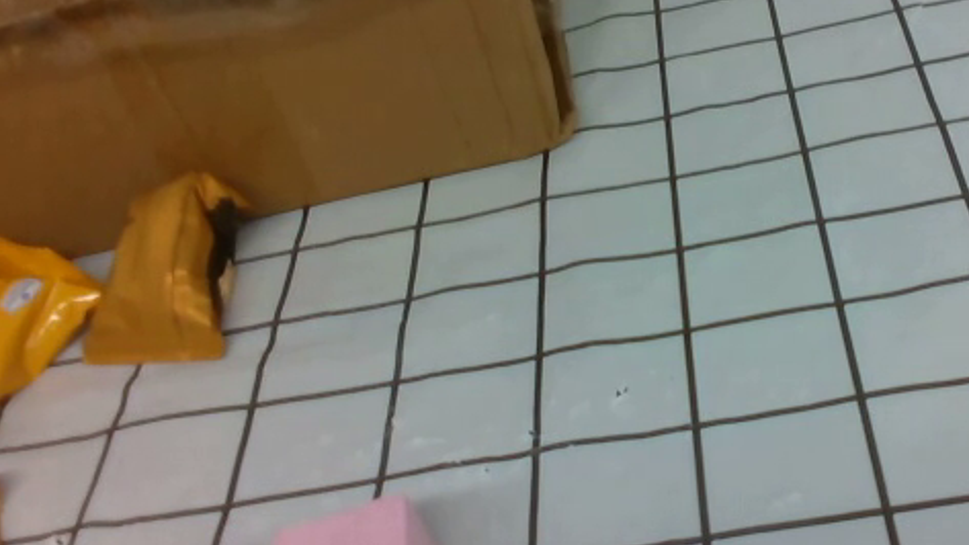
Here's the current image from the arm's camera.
Operator: Someone sharing the camera's viewpoint is told to glance toward the small yellow packet seen at (171, 275). With 12 o'clock straight ahead, should they glance nearer 3 o'clock or 9 o'clock?
A) 9 o'clock B) 3 o'clock
Robot: A
Operator: To find the small yellow packet seen at (171, 275) in a copy of this photo rotated 180 degrees, should you look on the left or right?
A) left B) right
Robot: B
